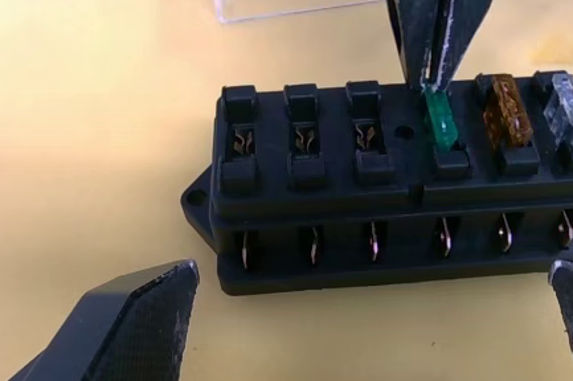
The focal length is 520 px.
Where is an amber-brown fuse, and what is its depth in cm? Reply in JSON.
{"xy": [506, 119], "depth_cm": 13.0}
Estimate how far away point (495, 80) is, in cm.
13.8
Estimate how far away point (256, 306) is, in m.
0.14
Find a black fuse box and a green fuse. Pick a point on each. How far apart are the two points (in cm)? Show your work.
Black fuse box: pixel (330, 188), depth ≈ 12.6 cm
Green fuse: pixel (438, 111), depth ≈ 13.2 cm
Gap across the image ≈ 3.4 cm
Depth gap = 13.2 - 12.6 = 0.6 cm
Total distance = √(gap across the image² + depth gap²) = √(3.4² + 0.6²) = 3.5 cm
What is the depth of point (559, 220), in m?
0.14
